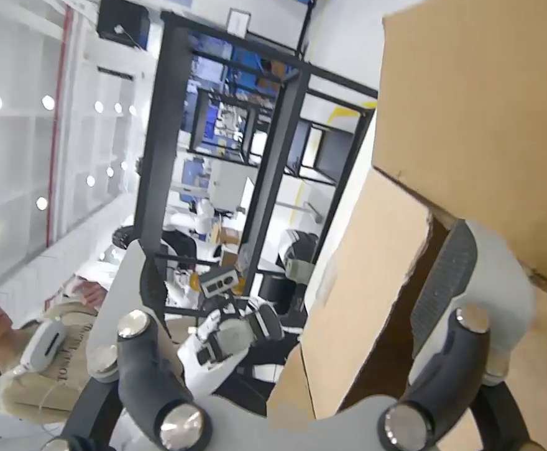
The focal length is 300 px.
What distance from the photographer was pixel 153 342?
0.083 meters

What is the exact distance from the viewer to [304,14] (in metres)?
3.385

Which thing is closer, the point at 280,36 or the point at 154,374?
the point at 154,374

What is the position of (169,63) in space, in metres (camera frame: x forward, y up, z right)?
(0.738, 0.392, -0.259)

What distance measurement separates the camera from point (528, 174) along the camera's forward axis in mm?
113

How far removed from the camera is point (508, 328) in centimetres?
6.8

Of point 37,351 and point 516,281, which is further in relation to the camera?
point 37,351

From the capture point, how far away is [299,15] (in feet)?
11.130

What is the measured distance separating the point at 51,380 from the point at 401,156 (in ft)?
3.671

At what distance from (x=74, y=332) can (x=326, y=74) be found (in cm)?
109.6

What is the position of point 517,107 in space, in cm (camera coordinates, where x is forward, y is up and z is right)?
(11.5, 5.1, 10.7)

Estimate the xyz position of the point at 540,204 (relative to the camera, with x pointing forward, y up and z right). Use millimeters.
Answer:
(109, 7, 109)

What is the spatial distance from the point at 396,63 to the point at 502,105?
114 mm

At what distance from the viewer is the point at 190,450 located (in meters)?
0.060

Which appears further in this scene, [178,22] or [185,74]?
[185,74]

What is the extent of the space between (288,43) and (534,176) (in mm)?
3994

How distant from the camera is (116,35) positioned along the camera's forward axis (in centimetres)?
352.5

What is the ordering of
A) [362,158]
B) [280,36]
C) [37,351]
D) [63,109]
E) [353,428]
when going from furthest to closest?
[63,109] → [280,36] → [37,351] → [362,158] → [353,428]

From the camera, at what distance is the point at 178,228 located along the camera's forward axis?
1745 millimetres

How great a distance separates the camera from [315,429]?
0.063 meters

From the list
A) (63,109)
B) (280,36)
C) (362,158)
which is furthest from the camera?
(63,109)

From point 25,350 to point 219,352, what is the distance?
0.828 m

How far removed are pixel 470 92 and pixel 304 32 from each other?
12.986 ft
